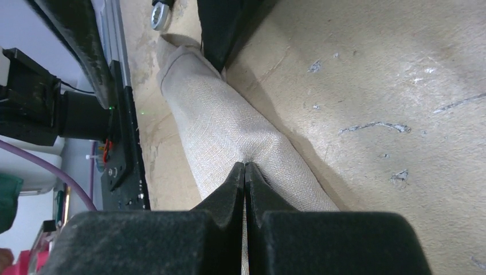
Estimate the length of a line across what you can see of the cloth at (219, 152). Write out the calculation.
True size ≈ 6.3 cm
Endpoints: (194, 178), (260, 113)
Size in pixels = √((260 − 194)² + (178 − 113)²) = 93 px
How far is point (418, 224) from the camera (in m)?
0.097
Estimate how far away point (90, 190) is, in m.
0.408
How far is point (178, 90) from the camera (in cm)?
17.5
